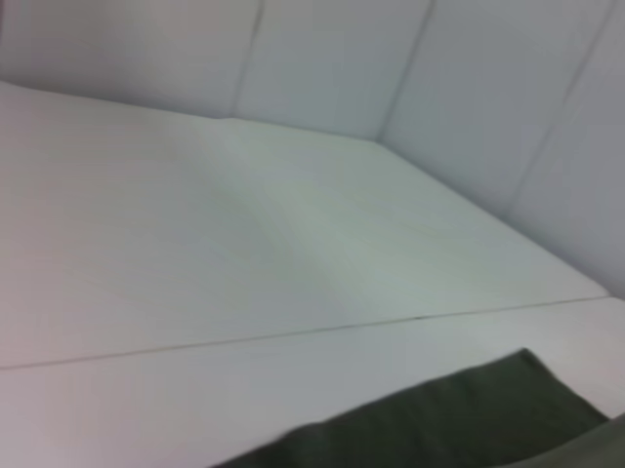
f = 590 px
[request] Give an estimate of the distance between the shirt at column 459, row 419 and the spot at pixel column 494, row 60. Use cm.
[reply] 84.9 centimetres
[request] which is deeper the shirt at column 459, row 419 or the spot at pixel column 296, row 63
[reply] the spot at pixel column 296, row 63
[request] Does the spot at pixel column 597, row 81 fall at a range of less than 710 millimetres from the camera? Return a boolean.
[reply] false
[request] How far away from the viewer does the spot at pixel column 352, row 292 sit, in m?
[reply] 0.640 metres
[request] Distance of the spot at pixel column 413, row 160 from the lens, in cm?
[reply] 128.4 centimetres
